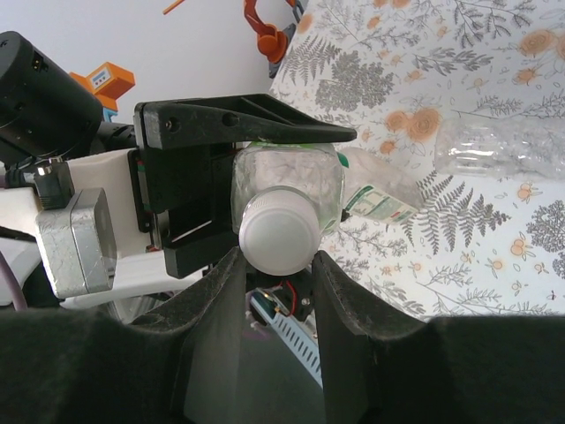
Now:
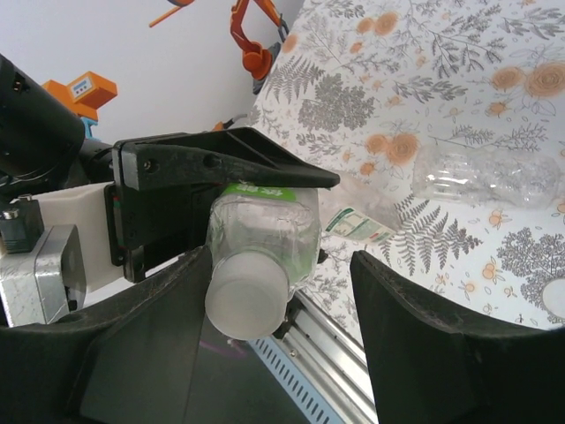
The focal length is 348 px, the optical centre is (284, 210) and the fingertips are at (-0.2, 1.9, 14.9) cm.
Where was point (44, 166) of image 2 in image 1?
[66, 144]
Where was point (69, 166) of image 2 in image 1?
[90, 142]
